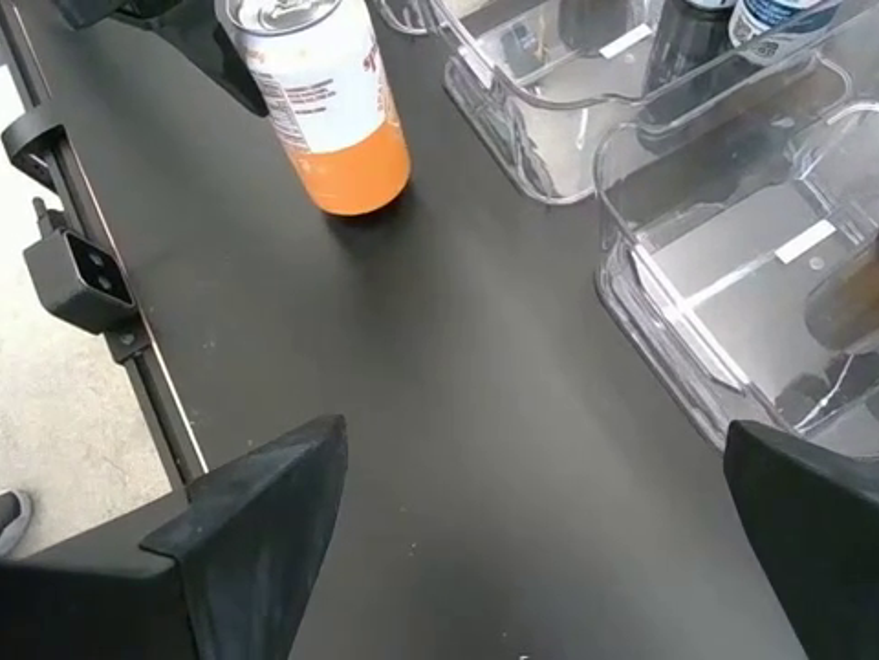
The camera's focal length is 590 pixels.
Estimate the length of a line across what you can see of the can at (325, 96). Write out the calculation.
True size ≈ 6.1 cm
Opposite edges: (270, 115), (384, 77)
Apparent size = √((384 − 270)² + (115 − 77)²) = 120 px
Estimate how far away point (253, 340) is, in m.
0.360
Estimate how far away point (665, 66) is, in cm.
40.3
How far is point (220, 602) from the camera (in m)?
0.066
